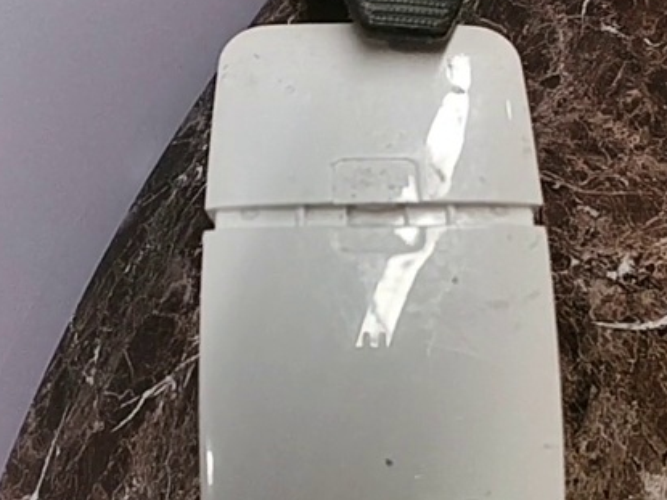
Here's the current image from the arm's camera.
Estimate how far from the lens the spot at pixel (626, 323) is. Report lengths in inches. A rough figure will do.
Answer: 10
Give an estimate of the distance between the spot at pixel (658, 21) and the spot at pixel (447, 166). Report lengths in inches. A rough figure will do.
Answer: 16
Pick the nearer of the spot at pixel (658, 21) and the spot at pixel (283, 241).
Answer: spot at pixel (283, 241)
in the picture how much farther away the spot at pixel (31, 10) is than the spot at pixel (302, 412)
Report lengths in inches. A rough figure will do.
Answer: 18
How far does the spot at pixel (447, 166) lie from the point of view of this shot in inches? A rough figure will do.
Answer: 3
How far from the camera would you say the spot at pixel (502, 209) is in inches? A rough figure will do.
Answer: 3
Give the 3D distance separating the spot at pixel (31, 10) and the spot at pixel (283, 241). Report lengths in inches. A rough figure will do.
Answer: 25
